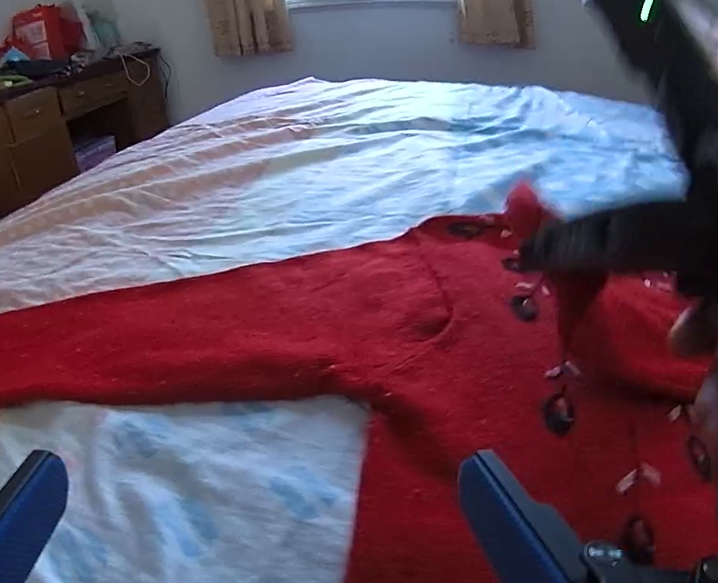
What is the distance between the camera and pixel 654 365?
22.6 cm

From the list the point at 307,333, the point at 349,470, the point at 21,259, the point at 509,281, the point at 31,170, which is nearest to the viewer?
the point at 349,470

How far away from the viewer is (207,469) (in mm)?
193

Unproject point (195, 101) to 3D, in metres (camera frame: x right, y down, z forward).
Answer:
(-0.826, -1.032, 2.244)

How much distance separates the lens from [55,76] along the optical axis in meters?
1.413

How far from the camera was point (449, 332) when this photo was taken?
27.0 cm

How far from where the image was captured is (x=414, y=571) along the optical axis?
14.9cm

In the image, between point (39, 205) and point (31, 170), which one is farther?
point (31, 170)

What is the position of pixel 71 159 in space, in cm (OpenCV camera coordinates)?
(-113.6, -56.4, 158.9)

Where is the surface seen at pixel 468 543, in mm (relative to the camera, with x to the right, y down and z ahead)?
(46, 93, 157)

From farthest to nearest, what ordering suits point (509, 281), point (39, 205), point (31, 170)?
1. point (31, 170)
2. point (39, 205)
3. point (509, 281)

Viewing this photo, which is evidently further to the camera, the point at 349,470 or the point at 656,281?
the point at 656,281

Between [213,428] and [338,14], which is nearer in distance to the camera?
[213,428]

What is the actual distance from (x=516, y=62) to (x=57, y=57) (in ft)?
7.099

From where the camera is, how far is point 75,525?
0.160 m

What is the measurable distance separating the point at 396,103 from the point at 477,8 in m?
1.240

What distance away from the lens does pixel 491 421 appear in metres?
0.208

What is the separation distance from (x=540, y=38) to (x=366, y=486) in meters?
2.212

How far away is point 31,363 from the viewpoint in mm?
239

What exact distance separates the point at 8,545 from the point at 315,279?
275mm

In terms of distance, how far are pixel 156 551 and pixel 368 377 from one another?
130mm

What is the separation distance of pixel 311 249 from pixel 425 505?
24.8 centimetres

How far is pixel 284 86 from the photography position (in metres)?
1.297
